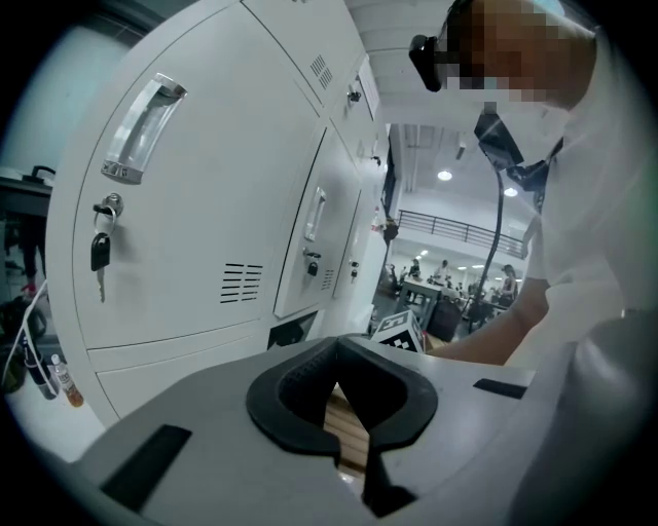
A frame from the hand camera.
the spot at pixel (452, 138) depth (from camera) (centimetres):
287
more remote of the spot at pixel (331, 257) and the spot at pixel (455, 232):
spot at pixel (455, 232)
the spot at pixel (348, 185) vs the spot at pixel (374, 148) farther:
spot at pixel (374, 148)
